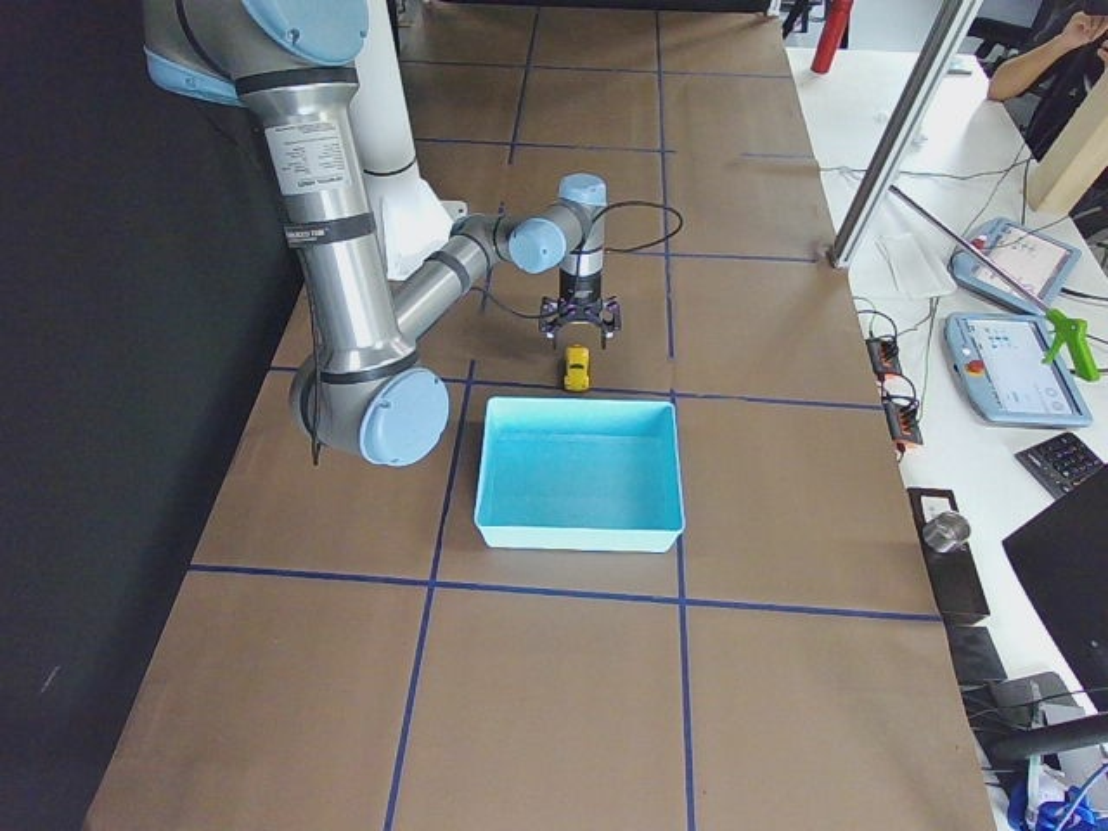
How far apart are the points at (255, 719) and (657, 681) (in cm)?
57.9
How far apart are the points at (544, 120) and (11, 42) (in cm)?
128.4
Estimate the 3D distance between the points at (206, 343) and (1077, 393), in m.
1.755
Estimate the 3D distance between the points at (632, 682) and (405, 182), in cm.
102.7
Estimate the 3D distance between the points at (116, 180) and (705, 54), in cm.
171.9
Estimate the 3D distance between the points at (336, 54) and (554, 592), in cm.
78.0
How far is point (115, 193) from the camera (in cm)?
90.7
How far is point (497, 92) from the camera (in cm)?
186.0
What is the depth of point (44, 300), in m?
0.792
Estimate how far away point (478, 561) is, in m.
1.044
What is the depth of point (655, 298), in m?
1.389
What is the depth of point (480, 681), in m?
0.939
